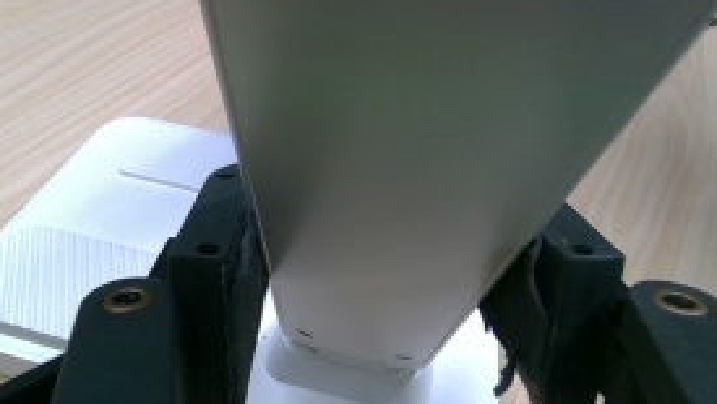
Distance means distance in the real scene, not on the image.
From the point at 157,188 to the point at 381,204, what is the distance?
0.164m

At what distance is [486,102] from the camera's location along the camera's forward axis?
0.052m

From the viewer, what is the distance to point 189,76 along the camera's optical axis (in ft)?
0.968

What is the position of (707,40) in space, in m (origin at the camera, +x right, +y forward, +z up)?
(0.239, 0.398, 0.111)

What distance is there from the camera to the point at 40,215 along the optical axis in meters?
0.195

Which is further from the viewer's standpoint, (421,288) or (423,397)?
(423,397)

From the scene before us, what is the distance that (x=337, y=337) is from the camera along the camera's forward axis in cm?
13.0

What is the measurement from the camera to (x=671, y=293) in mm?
74

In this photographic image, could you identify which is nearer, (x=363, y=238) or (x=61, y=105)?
(x=363, y=238)

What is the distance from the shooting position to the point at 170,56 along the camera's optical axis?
12.09 inches

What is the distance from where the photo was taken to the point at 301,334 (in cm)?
14.0

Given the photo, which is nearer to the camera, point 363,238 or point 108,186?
point 363,238

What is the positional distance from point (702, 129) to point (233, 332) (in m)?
0.315

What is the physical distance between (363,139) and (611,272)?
0.041 m

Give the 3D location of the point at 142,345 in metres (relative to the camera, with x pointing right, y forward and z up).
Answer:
(-0.024, 0.061, -0.016)

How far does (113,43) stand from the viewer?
31.1 cm

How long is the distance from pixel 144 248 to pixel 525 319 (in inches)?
5.61

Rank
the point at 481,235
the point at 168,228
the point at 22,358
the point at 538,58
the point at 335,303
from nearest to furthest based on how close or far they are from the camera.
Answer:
the point at 538,58 < the point at 481,235 < the point at 335,303 < the point at 22,358 < the point at 168,228

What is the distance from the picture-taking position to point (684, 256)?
243mm

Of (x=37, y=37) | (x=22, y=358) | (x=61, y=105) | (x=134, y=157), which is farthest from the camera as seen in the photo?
(x=37, y=37)

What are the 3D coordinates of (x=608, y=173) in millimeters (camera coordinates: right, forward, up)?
(119, 277, 14)

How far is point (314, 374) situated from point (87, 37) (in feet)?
0.826

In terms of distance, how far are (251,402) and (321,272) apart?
7.9 centimetres
